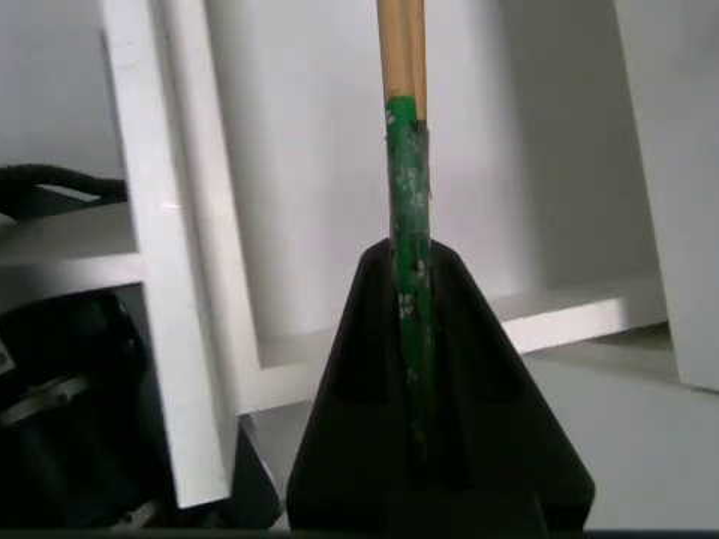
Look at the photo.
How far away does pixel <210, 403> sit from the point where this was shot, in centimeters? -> 18.2 centimeters.
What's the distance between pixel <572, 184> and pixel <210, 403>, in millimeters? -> 336 millimeters.
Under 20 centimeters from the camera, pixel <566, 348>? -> No.
